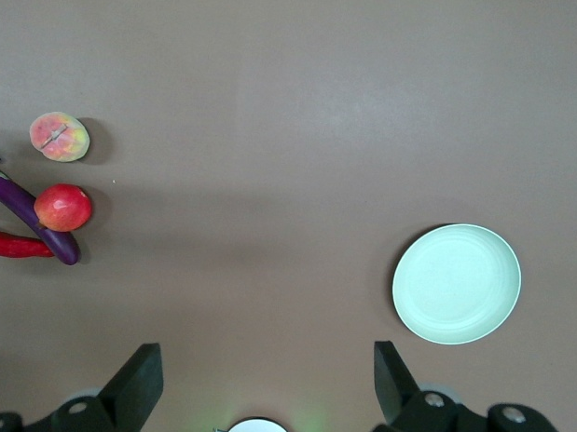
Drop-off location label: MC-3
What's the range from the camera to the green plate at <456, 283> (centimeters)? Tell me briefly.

Depth: 64.7 cm.

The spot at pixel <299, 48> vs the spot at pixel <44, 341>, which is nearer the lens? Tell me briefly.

The spot at pixel <299, 48>, by the look of it.

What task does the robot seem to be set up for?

It seems to be set up for picking up produce and perhaps placing it on a dish.

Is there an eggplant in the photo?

Yes, a purple one

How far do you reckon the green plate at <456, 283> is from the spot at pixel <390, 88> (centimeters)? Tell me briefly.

Around 36.3 cm.

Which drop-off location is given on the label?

MC-3

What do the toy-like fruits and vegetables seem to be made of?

Plastic or foam, by the look of them

